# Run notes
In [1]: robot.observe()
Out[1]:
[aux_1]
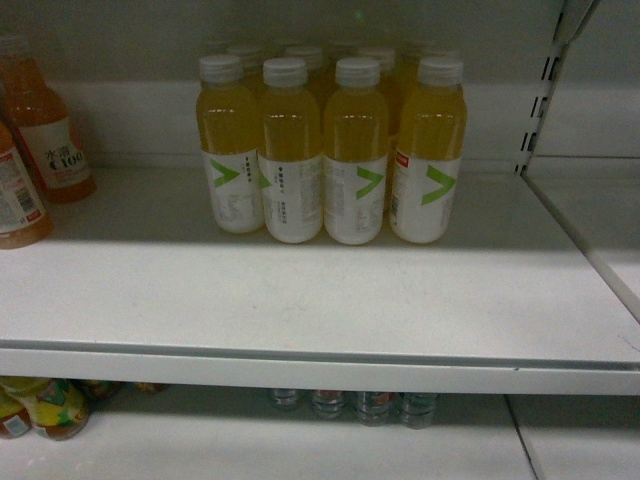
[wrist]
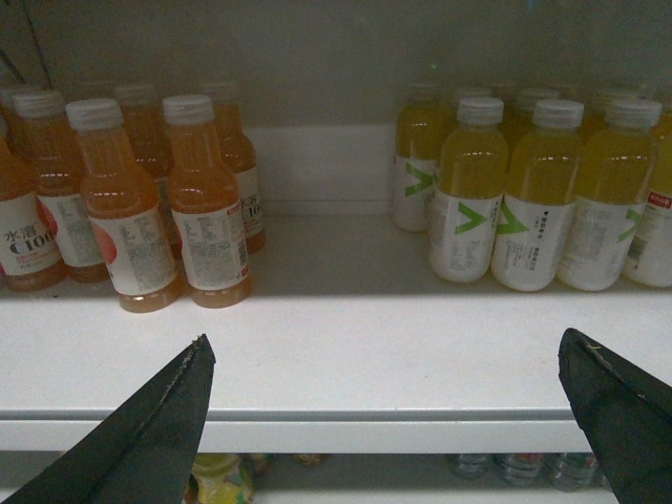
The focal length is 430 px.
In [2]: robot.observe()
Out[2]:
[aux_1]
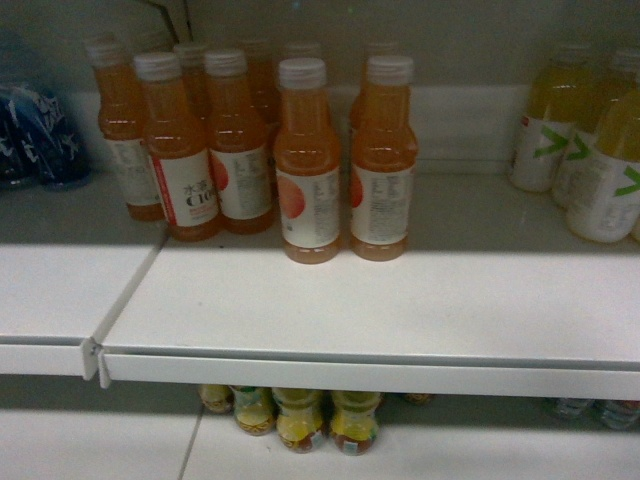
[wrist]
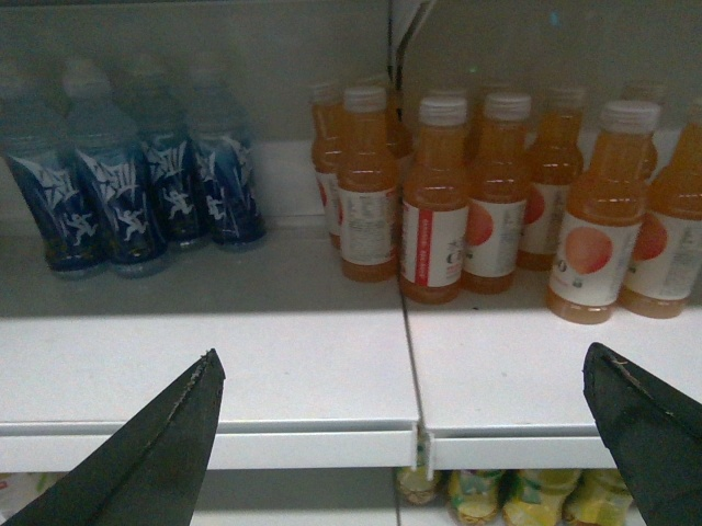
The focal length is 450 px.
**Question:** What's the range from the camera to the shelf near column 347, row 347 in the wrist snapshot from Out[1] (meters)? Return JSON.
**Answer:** {"value_m": 0.370}

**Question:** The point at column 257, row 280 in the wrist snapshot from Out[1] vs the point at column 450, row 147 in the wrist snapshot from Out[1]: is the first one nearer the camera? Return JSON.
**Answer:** {"value": false}

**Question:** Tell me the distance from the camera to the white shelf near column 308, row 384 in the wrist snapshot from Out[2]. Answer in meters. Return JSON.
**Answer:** {"value_m": 0.354}

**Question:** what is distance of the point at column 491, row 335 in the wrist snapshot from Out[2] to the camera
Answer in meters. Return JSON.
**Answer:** {"value_m": 0.405}

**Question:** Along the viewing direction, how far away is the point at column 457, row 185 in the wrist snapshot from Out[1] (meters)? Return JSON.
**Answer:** {"value_m": 0.398}

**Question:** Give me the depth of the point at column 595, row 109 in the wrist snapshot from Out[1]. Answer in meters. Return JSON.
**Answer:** {"value_m": 0.392}

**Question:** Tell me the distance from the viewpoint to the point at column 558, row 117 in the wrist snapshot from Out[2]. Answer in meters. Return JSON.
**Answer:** {"value_m": 0.432}

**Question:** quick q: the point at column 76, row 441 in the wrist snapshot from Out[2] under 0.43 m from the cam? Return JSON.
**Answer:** {"value": true}

